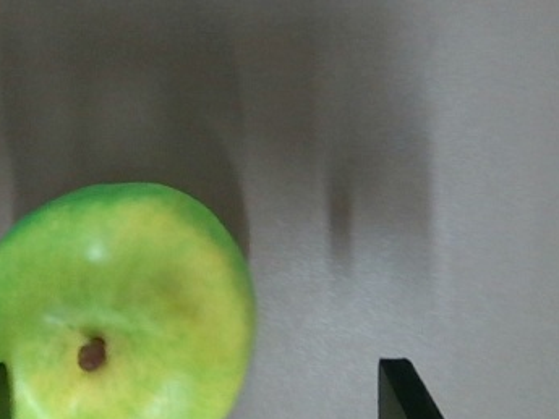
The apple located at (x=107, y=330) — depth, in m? ~0.145 meters
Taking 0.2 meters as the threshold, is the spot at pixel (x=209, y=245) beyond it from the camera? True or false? false
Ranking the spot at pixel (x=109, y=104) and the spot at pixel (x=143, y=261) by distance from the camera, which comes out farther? the spot at pixel (x=109, y=104)
